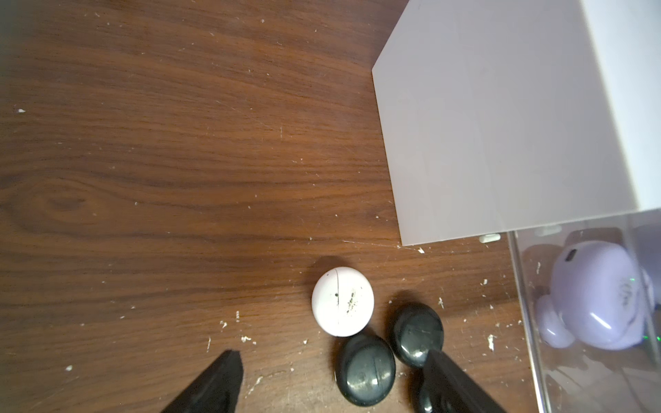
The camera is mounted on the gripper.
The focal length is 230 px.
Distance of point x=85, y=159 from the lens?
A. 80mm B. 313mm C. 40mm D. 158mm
D
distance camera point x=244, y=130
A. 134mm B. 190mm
B
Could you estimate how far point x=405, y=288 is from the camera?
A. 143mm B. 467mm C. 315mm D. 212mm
D
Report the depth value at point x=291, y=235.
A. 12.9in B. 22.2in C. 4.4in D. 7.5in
D
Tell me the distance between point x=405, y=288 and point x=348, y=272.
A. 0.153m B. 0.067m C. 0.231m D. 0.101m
B
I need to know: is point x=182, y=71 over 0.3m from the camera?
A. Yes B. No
B
